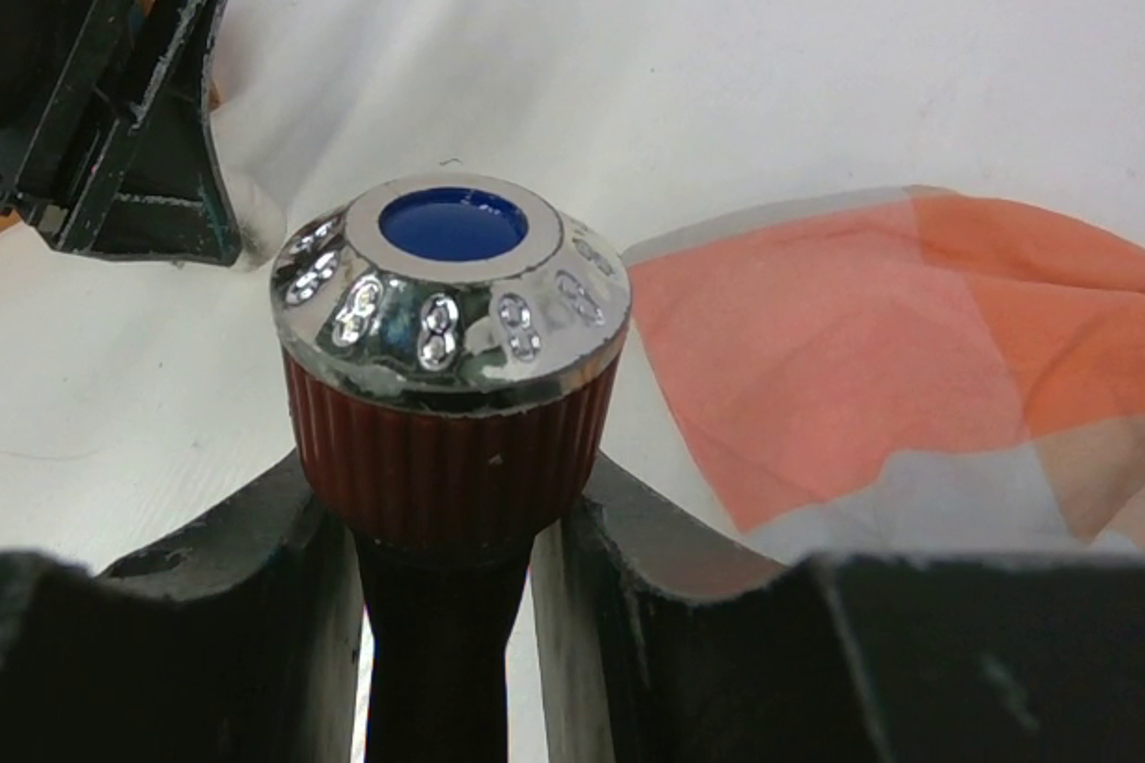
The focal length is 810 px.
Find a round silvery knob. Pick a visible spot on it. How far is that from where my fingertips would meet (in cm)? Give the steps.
Where the fingertips would meet: pixel (448, 409), depth ≈ 15.0 cm
Round silvery knob: pixel (452, 295), depth ≈ 7.6 cm
Ahead = object depth - fingertip depth = 7.6 - 15.0 = -7.4 cm
Right of the fingertips ≈ 0.1 cm
Down from the fingertips ≈ -1.9 cm
Total distance = √(ahead² + right² + down²) = √((-7.4)² + 0.1² + (-1.9)²) = 7.6 cm
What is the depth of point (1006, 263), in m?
0.252
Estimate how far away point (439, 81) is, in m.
0.371
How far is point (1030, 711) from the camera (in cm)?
3.1
